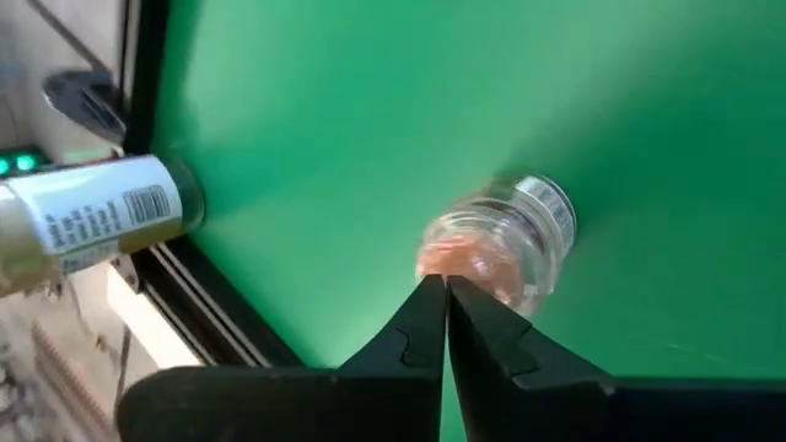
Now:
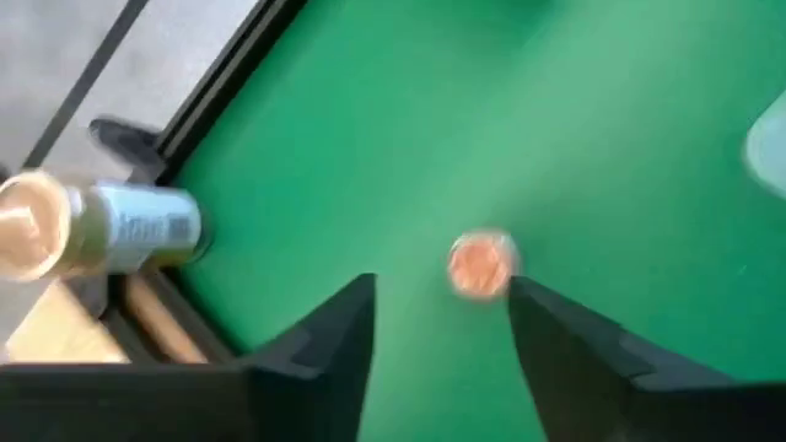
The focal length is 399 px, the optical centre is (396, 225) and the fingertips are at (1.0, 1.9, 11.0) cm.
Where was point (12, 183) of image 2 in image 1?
out of view
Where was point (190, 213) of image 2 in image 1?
[161, 180]
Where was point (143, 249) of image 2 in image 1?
[103, 243]
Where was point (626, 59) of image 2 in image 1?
out of view
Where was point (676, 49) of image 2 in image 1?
out of view
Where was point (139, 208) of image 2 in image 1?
[71, 202]
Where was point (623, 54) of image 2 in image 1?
out of view
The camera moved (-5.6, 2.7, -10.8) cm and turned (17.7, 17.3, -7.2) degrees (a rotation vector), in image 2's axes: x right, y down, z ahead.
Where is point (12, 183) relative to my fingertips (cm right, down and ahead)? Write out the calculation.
Same point in image 1: out of view, so can't triangulate
Estimated depth ≈ 22.0 cm
Right of the camera ≈ -21.4 cm
Down from the camera ≈ -2.3 cm
Offset = (right, down, depth) − fingertips = (-21.4, -2.3, 22.0) − (1.0, 1.9, 11.0) = (-22.4, -4.2, 11.0) cm
Would closing now pinch that exact spot? no
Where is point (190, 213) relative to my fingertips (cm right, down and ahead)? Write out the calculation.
Same point in image 1: (161, 180)
Lens distortion: small
With the camera's turn undone = (161, 180) rotated by (-17.7, -17.3, 7.2) degrees = (-42, 263)
Disparity in x = -42 − 190 = -232 px
Pixels from centre = -42 − 396 = -438 px
Depth = (focal length × move right − pixels from centre × move ahead) / disparity = (399 × (-5.6) − (-438) × (-10.8)) / (-232) = (-2234.4 − 4730.4) / (-232) = -6964.8 / (-232) = 30.0 cm
Right of the camera = (x − centre x) × depth / focal length = (190 − 396) × 30.0 / 399 = -15.5 cm
Down from the camera = (y − centre y) × depth / focal length = (213 − 225) × 30.0 / 399 = -0.9 cm
Offset = (right, down, depth) − fingertips = (-15.5, -0.9, 30.0) − (1.0, 1.9, 11.0) = (-16.5, -2.8, 19.0) cm
Would closing now pinch that exact spot? no
